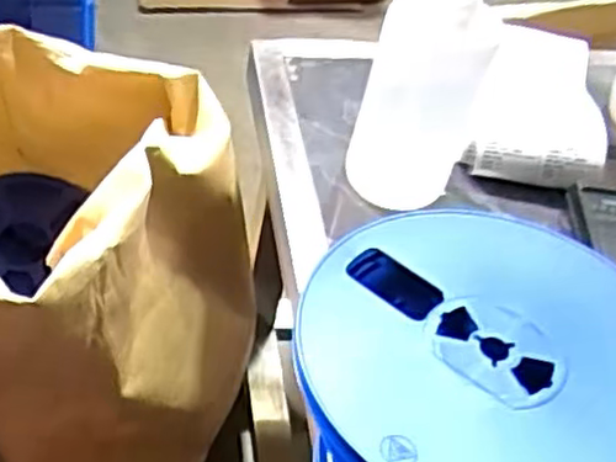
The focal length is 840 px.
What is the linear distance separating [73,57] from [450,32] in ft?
1.139

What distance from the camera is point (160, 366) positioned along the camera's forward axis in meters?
0.627

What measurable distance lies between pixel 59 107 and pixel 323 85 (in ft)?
0.804

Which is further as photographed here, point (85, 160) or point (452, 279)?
point (85, 160)

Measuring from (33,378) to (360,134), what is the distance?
0.963 feet

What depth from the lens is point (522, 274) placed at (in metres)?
0.424

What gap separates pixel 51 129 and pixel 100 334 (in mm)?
316

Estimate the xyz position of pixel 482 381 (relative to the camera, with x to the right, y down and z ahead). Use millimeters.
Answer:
(74, 66, 385)

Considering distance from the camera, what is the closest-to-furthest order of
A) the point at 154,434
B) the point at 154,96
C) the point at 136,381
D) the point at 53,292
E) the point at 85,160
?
the point at 53,292 → the point at 136,381 → the point at 154,434 → the point at 154,96 → the point at 85,160

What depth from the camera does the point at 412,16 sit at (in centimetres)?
53.2

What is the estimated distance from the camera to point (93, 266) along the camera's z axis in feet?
1.672

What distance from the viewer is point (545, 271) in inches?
16.81

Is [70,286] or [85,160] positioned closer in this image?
[70,286]

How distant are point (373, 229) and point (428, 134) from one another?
0.183 metres

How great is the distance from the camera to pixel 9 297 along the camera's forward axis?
0.483 metres

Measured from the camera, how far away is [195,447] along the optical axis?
71.9 centimetres

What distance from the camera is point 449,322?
0.405 meters

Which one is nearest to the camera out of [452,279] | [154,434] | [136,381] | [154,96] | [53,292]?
[452,279]

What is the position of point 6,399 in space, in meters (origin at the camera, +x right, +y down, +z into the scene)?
(-0.238, 0.134, 0.636)

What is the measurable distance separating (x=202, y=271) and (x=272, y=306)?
0.216 m

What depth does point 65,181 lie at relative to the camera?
84.4cm

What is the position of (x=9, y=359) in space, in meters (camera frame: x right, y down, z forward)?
(-0.214, 0.092, 0.579)

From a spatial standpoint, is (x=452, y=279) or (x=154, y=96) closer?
(x=452, y=279)
